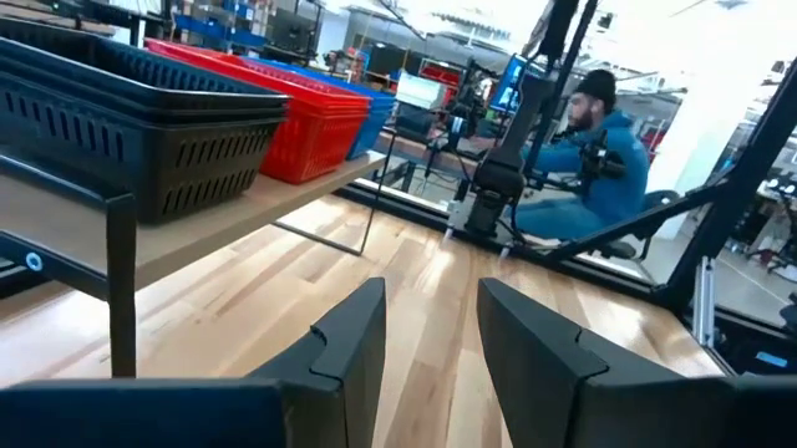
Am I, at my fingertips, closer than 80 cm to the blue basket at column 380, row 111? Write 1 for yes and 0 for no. 1
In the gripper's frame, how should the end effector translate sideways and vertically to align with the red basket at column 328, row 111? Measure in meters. 0.066 m left and 0.034 m up
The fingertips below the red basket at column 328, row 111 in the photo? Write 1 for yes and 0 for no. 1
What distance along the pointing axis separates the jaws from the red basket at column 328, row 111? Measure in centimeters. 21.6 cm
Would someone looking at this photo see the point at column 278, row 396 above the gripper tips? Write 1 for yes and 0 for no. 0
